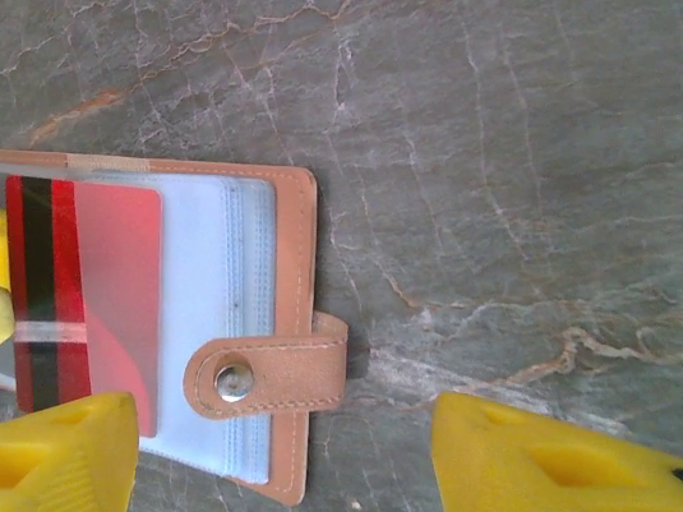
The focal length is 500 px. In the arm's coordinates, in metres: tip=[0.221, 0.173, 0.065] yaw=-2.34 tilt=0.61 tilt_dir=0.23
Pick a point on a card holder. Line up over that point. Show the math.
Card holder: pixel (296, 365)
Going straight down, the gripper lands at: (380, 333)
Offset right in the picture ≈ -0.015 m
Offset up in the picture ≈ -0.006 m
Picture right, in the arm's axes = (cos(yaw), sin(yaw)) = (cos(-2.34), sin(-2.34)) = (-0.696, -0.718)
Picture up, in the arm's axes = (-sin(yaw), cos(yaw)) = (0.718, -0.696)
Move = offset right × picture right + offset up × picture up = -0.015 × (-0.696, -0.718) + (-0.006) × (0.718, -0.696) = (0.006, 0.015) m
Goal = tip + move = (0.221, 0.173) + (0.006, 0.015) = (0.227, 0.188) m
Length of the move = √(0.006² + 0.015²) = 0.016 m
Lined up already (within 0.02 m)? 0.016 < 0.02, so yes
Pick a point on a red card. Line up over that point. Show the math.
Red card: pixel (118, 216)
Going straight down, the gripper lands at: (380, 333)
Offset right in the picture ≈ -0.077 m
Offset up in the picture ≈ 0.030 m
Picture right, in the arm's axes = (cos(yaw), sin(yaw)) = (cos(-2.34), sin(-2.34)) = (-0.696, -0.718)
Picture up, in the arm's axes = (-sin(yaw), cos(yaw)) = (0.718, -0.696)
Move = offset right × picture right + offset up × picture up = -0.077 × (-0.696, -0.718) + 0.030 × (0.718, -0.696) = (0.075, 0.034) m
Goal = tip + move = (0.221, 0.173) + (0.075, 0.034) = (0.296, 0.207) m
Length of the move = √(0.075² + 0.034²) = 0.082 m
Lined up already (within 0.02 m)? 0.082 ≥ 0.02, so no
